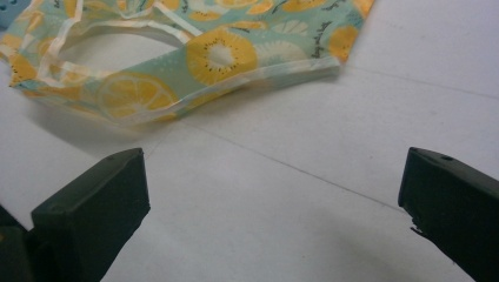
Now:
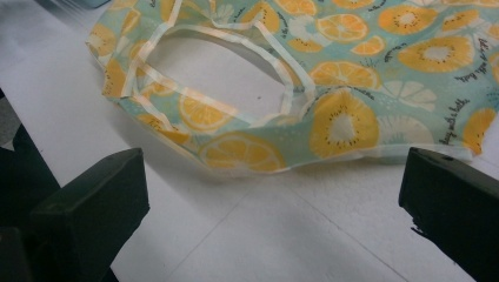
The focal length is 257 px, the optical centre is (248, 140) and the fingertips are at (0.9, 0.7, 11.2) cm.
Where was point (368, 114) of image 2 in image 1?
[245, 44]
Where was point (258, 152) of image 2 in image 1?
[146, 88]
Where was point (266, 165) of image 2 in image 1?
[159, 100]
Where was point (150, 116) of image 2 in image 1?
[52, 87]
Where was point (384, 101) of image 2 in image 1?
[259, 33]
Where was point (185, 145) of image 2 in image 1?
[82, 98]
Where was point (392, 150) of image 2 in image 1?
[273, 71]
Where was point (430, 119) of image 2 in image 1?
[300, 40]
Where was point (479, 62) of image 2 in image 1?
out of view
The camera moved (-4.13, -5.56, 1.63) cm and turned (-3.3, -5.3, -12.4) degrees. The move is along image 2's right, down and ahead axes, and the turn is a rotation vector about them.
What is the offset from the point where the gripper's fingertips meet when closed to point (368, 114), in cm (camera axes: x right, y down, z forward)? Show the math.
Same point in image 1: (245, 44)
Lens distortion: small
Without the rotation = (245, 44) rotated by (3.3, 5.3, 12.4) degrees = (292, 30)
Disparity in y = 30 − 114 = -84 px
Pixels from centre = 30 − 140 = -110 px
Depth = (focal length × move down − pixels from centre × move ahead) ÷ disparity = (257 × (-5.56) − (-110) × 1.63) ÷ (-84) = (-1428.92 − (-179.3)) ÷ (-84) = -1249.62 ÷ (-84) = 14.9 cm
Right of the camera = (x − centre x) × depth ÷ focal length = (368 − 248) × 14.9 ÷ 257 = 7.0 cm
Down from the camera = (y − centre y) × depth ÷ focal length = (114 − 140) × 14.9 ÷ 257 = -1.5 cm
From the fingertips = (right, down, depth) − fingertips = (7.0, -1.5, 14.9) − (0.9, 0.7, 11.2) = (6.1, -2.2, 3.7) cm
Between the fingers? no
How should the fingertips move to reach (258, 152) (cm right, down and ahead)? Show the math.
Same point in image 1: (146, 88)
Lens distortion: small
Without the rotation = (146, 88) rotated by (3.3, 5.3, 12.4) degrees = (186, 56)
Disparity in y = 56 − 152 = -96 px
Pixels from centre = 56 − 140 = -84 px
Depth = (focal length × move down − pixels from centre × move ahead) ÷ disparity = (257 × (-5.56) − (-84) × 1.63) ÷ (-96) = (-1428.92 − (-136.92)) ÷ (-96) = -1292 ÷ (-96) = 13.5 cm
Right of the camera = (x − centre x) × depth ÷ focal length = (258 − 248) × 13.5 ÷ 257 = 0.5 cm
Down from the camera = (y − centre y) × depth ÷ focal length = (152 − 140) × 13.5 ÷ 257 = 0.6 cm
From the fingertips = (right, down, depth) − fingertips = (0.5, 0.6, 13.5) − (0.9, 0.7, 11.2) = (-0.4, -0.1, 2.3) cm
Between the fingers? no
